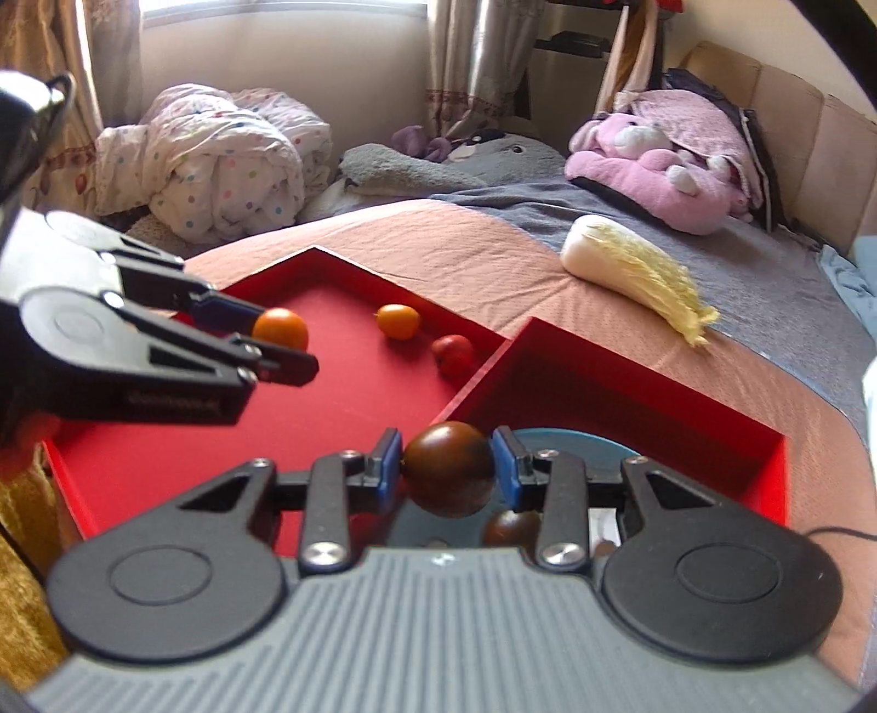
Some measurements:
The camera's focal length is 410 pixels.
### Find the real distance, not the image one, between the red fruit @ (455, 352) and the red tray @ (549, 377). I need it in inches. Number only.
3.1

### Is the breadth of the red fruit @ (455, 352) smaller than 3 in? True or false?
True

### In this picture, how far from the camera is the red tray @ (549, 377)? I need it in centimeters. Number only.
31.7

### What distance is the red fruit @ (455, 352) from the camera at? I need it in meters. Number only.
0.328

